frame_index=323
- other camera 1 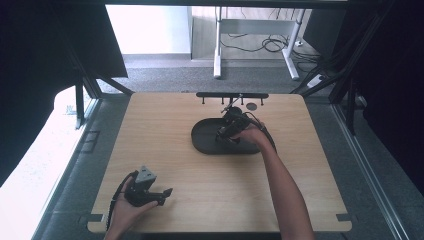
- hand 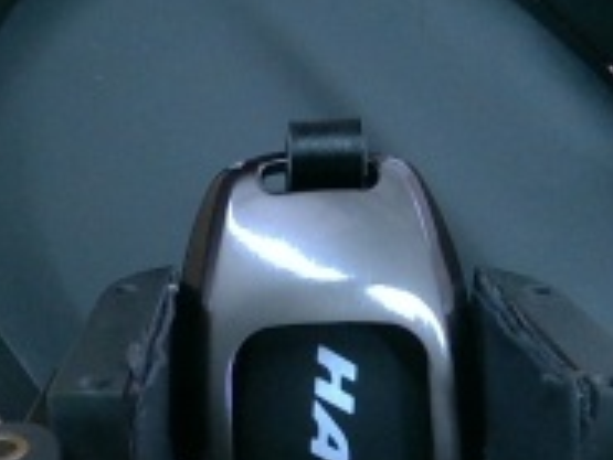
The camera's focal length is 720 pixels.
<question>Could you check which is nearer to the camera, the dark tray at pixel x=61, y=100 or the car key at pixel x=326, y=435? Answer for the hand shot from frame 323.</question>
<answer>car key</answer>
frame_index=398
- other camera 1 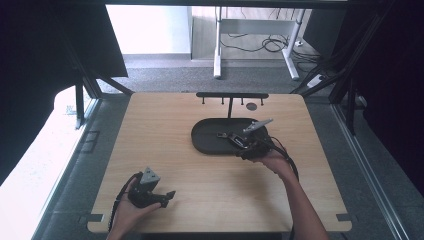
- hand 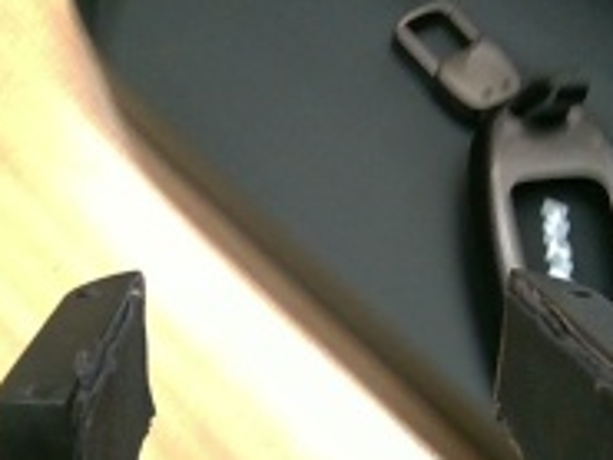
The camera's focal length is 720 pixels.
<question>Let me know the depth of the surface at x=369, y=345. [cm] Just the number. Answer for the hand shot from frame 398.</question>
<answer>18</answer>
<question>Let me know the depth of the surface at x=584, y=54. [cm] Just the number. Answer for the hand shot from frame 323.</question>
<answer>18</answer>
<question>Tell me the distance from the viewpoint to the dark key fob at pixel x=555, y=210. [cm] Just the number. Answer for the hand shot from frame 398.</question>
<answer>19</answer>
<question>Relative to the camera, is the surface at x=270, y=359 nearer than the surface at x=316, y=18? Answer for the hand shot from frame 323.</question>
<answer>yes</answer>
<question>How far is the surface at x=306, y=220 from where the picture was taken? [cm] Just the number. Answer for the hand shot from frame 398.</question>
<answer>20</answer>
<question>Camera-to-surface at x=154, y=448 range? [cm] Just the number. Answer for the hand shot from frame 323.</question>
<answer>8</answer>
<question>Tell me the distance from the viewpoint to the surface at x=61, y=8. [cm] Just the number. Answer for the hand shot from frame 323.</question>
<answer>18</answer>
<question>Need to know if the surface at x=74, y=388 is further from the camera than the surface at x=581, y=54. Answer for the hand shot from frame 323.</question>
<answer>no</answer>
